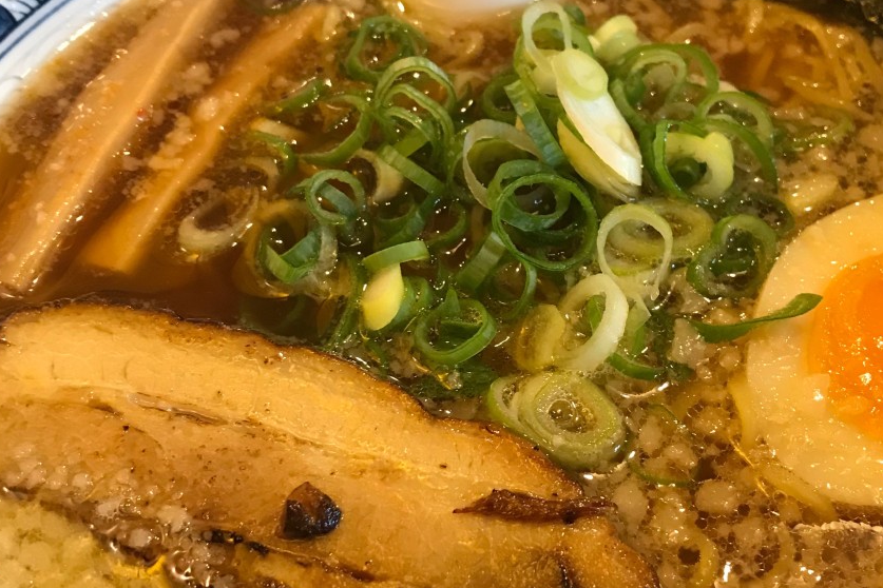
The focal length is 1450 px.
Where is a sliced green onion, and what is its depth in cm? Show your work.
Position in the image: (596, 114)
Edge pixels: (561, 52), (636, 185)
Apparent size = √((636 - 561)² + (185 - 52)²) = 153 px
Real size ≈ 2.2 cm
Depth = focal length × real size / apparent size = 1450 × 2.2 / 153 = 20.8 cm
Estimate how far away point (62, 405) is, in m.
0.187
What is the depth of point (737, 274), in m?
0.209
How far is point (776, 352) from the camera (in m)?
0.197
